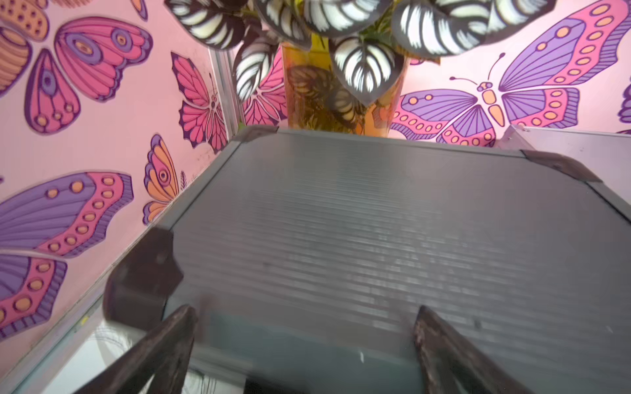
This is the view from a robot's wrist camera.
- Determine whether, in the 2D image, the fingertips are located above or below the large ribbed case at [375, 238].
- Below.
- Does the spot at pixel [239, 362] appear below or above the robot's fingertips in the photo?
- Below.
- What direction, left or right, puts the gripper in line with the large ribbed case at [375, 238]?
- Right.
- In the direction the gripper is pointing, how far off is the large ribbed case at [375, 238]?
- 5.1 centimeters.
